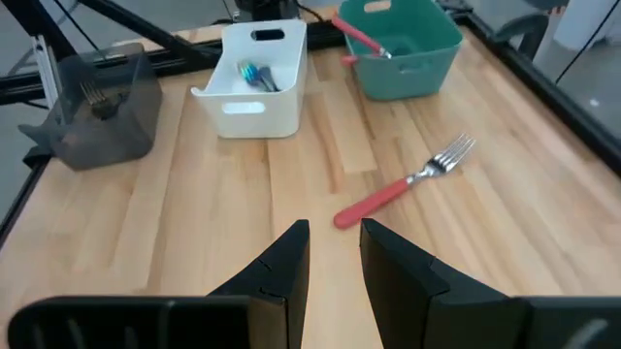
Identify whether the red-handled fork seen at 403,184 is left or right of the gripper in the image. right
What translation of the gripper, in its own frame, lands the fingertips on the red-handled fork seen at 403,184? right 99 millimeters / down 82 millimeters / forward 243 millimeters
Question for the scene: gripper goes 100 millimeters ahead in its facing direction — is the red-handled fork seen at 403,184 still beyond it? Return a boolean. true
